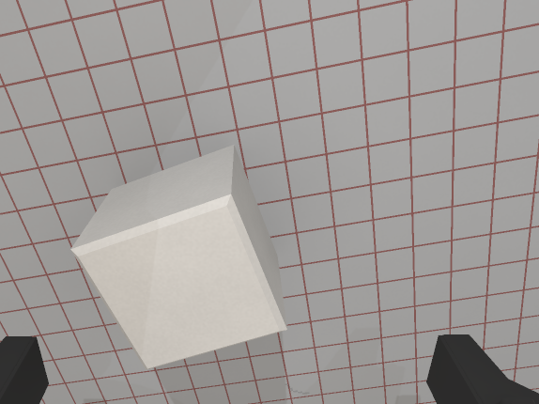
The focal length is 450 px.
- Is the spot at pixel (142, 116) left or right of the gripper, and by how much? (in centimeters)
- Maybe 2.4 cm left.
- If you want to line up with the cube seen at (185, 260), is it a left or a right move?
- For the cube seen at (185, 260), it's left.
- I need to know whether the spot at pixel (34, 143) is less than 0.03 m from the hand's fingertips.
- No.
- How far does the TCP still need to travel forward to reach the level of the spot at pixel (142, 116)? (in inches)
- Looks like 1.2 in.
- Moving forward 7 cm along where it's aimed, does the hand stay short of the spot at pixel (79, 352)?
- No.
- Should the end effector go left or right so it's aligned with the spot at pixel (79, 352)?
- From what I can see, left.
